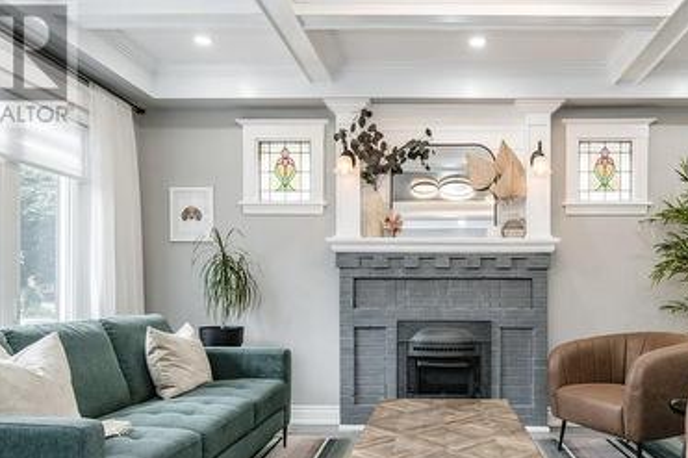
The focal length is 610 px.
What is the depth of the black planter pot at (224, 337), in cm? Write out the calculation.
Opposite edges: (198, 336), (244, 336)
Actual size ~ 34.2 cm
Size in the image = 244 - 198 = 46 px
Distance from the camera = focal length * actual size / size in the image = 610 * 34.2 / 46 = 453.5 cm
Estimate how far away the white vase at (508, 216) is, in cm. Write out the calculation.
Opposite edges: (510, 199), (510, 238)
Actual size ~ 31.2 cm
Size in the image = 238 - 199 = 39 px
Distance from the camera = focal length * actual size / size in the image = 610 * 31.2 / 39 = 488.0 cm
